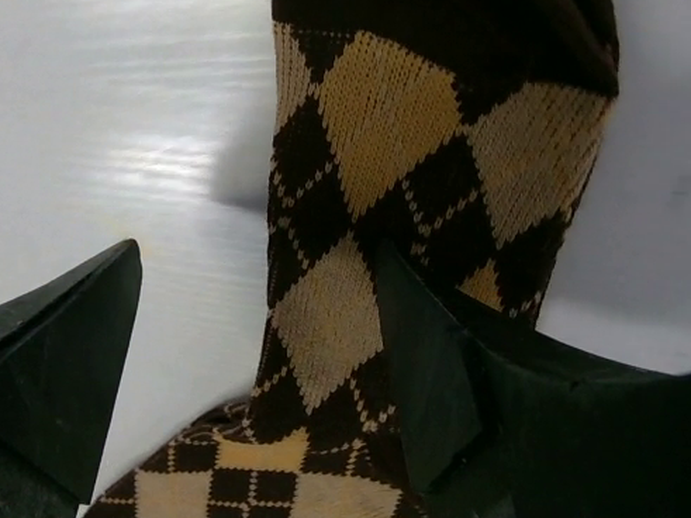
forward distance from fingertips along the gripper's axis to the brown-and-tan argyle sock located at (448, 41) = 1.9 cm.
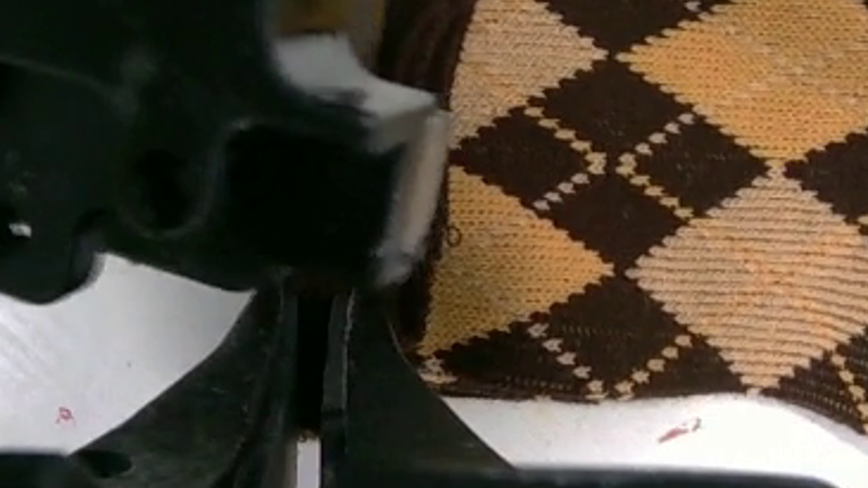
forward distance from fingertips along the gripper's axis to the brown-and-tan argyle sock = 2.3 cm.
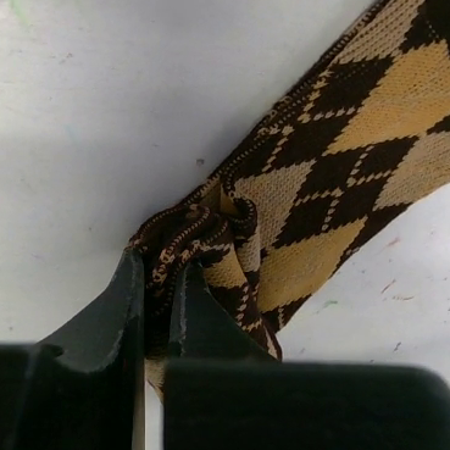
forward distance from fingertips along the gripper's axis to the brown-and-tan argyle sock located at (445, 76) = 5.0 cm.
